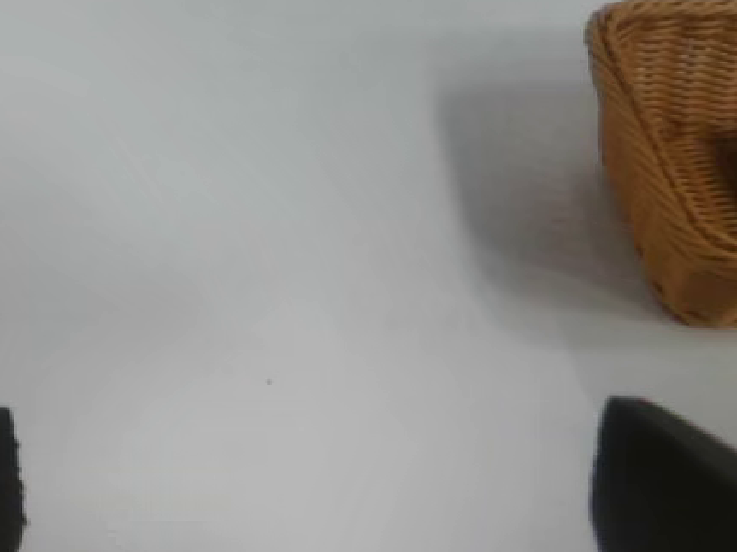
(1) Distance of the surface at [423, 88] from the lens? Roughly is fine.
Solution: 57 centimetres.
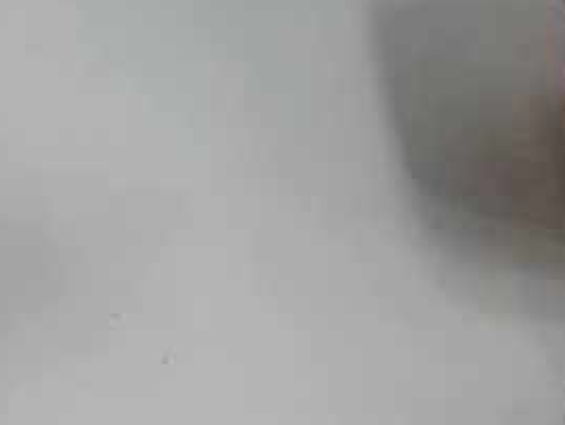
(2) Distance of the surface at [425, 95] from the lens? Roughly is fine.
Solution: 53 centimetres.
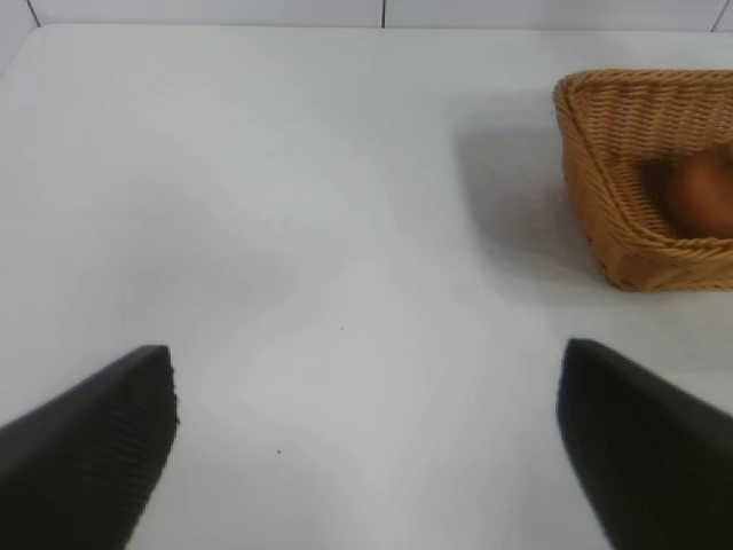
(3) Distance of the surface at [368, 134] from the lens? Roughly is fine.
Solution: 56 centimetres.
